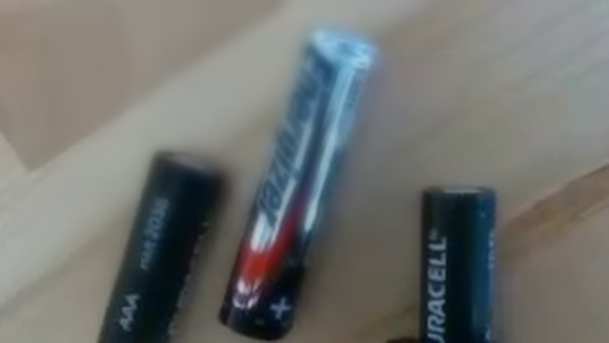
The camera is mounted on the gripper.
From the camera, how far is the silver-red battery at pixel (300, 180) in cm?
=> About 9.5 cm from the camera.
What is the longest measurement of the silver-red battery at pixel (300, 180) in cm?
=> It comes to about 4.2 cm.
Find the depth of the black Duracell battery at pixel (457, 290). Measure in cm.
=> About 9.7 cm from the camera.
